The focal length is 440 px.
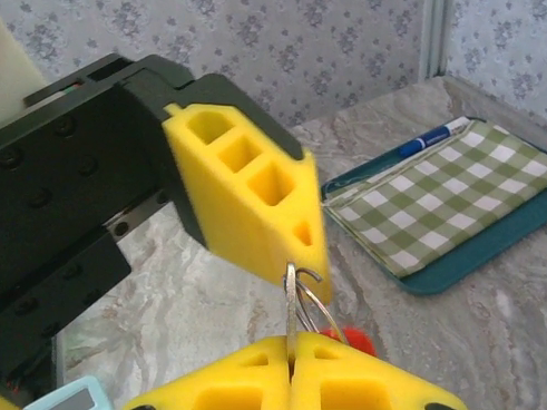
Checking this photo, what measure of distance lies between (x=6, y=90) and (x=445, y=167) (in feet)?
1.900

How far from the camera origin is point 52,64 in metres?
0.609

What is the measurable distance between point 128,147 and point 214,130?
34 mm

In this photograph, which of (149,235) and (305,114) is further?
(305,114)

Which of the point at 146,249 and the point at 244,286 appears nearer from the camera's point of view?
the point at 244,286

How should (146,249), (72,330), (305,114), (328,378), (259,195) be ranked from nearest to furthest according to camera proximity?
1. (328,378)
2. (259,195)
3. (72,330)
4. (146,249)
5. (305,114)

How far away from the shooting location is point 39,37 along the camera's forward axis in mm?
584

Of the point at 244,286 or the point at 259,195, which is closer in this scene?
the point at 259,195

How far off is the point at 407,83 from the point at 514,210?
0.431m

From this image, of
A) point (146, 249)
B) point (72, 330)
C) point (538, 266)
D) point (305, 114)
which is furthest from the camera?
point (305, 114)

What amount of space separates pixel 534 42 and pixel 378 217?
376 mm

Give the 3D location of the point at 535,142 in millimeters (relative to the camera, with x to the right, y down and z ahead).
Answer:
(392, -94, 635)

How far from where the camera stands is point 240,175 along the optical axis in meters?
0.113

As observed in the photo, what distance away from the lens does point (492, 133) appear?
62.9cm

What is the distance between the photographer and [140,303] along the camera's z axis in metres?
0.526

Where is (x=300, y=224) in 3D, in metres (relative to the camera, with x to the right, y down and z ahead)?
(0.007, 0.005, 0.110)

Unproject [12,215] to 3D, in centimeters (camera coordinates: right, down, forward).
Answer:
(-7.2, 0.3, 12.2)

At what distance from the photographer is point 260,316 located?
1.597 ft

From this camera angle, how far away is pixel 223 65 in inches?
27.76

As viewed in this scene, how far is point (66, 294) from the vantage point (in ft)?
0.473

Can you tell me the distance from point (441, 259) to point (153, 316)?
0.339 m

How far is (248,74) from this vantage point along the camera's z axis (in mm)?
731

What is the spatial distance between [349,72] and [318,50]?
0.280ft
